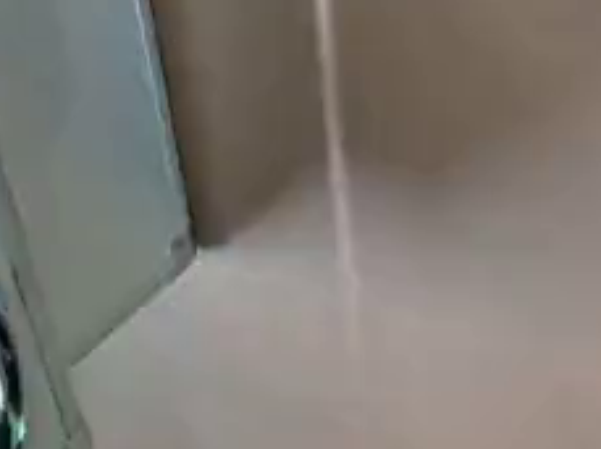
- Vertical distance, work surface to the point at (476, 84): 0.000 metres.
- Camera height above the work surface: 0.283 metres.
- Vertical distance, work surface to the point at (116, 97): 0.033 metres.
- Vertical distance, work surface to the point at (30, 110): 0.072 metres.
